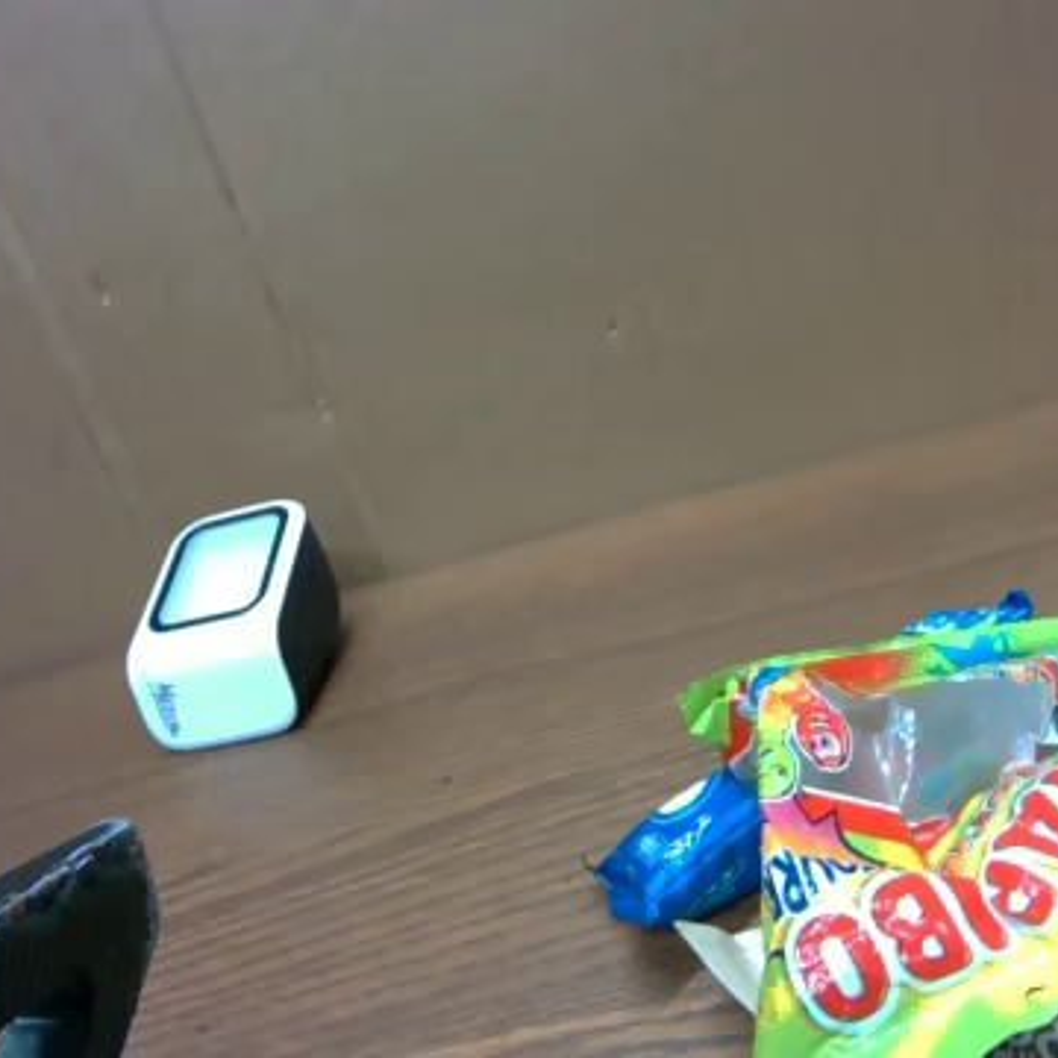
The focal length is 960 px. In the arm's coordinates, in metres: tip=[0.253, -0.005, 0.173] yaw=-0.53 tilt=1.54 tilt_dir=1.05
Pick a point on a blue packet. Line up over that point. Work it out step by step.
Blue packet: at (686, 847)
Going straight down, the gripper lands: below the image
Gap right in the image ≈ -0.019 m
Gap up in the image ≈ 0.158 m
Image right, in the arm's axes = (cos(yaw), sin(yaw)) = (cos(-0.53), sin(-0.53)) = (0.863, -0.506)
Image up, in the arm's axes = (-sin(yaw), cos(yaw)) = (0.506, 0.863)
Move = gap right * image right + gap up * image up = -0.019 * (0.863, -0.506) + 0.158 * (0.506, 0.863) = (0.064, 0.146) m
Goal = tip + move = (0.253, -0.005) + (0.064, 0.146) = (0.317, 0.141) m
Length of the move = sqrt(0.064^2 + 0.146^2) = 0.159 m
Lined up before moving (within 0.02 m)? 0.159 >= 0.02, so no
